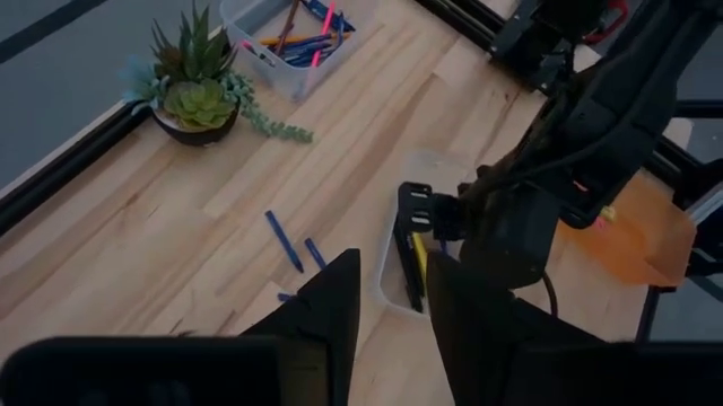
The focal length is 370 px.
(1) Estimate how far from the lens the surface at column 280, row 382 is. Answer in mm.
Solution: 36 mm
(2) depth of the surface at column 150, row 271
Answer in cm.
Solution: 40.6 cm
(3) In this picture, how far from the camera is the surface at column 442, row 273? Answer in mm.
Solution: 89 mm
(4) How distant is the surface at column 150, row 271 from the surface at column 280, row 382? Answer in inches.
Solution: 17.3 in
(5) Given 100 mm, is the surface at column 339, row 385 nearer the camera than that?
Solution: Yes
